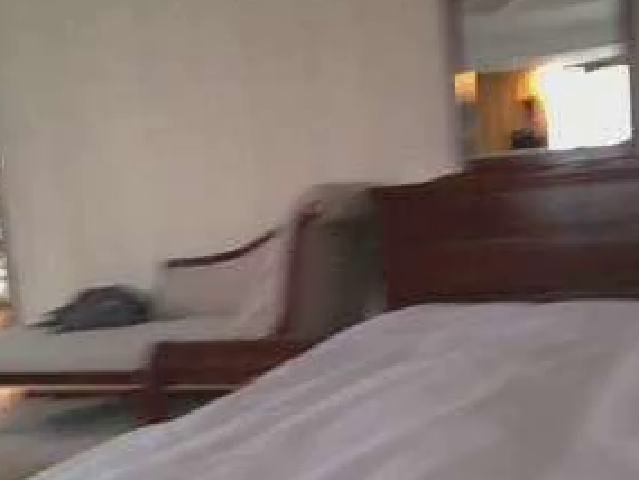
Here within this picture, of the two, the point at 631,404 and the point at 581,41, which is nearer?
the point at 631,404

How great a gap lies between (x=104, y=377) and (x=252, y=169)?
1.116m

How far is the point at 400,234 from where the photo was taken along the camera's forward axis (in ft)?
10.423

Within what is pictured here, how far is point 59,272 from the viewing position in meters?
4.401

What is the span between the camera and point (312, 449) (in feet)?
2.493

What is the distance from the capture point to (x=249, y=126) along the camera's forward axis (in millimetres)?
3927

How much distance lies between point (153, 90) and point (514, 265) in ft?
6.341

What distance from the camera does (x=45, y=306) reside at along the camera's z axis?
445.0cm

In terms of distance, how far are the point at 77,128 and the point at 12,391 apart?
132.0cm

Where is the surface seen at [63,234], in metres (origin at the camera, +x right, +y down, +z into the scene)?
(-1.211, -0.013, 4.373)

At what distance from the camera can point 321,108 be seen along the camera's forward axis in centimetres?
378.5

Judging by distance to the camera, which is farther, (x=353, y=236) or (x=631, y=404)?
(x=353, y=236)

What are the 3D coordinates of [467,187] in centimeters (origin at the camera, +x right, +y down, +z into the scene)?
(51.7, -17.9, 306.6)

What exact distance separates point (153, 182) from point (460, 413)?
349.2cm

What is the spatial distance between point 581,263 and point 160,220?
2.030m

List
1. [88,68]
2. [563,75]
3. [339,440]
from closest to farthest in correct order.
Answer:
1. [339,440]
2. [563,75]
3. [88,68]

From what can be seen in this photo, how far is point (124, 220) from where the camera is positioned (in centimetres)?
422.7

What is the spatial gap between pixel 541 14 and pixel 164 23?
5.460 feet

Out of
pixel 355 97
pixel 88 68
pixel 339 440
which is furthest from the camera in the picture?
pixel 88 68

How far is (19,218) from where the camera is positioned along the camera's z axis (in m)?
4.481

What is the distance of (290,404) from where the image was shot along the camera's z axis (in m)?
0.973

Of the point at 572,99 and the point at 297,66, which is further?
the point at 297,66

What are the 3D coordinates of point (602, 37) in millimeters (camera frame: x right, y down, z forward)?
(1044, -746, 3260)
